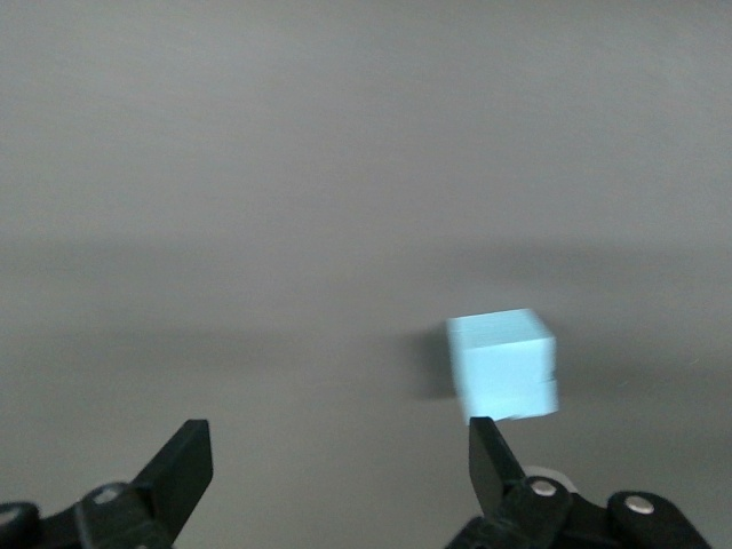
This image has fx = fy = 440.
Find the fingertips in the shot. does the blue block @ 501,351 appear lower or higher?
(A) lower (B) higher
(B)
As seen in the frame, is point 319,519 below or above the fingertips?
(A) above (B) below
(B)
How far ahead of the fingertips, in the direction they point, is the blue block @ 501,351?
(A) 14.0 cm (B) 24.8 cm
(A)
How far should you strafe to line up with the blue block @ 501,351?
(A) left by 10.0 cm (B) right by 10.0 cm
(B)
